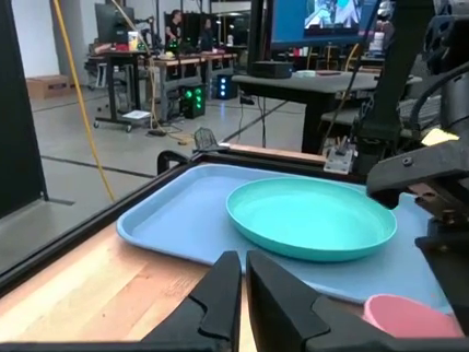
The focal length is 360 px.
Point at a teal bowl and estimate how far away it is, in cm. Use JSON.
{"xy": [308, 219], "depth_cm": 56.9}
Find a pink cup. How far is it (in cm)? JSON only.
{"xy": [406, 318], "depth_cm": 20.9}
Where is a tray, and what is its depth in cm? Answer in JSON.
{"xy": [177, 224], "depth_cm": 55.1}
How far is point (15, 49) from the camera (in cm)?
216.6
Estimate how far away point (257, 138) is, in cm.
353.9
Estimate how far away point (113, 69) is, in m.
4.166
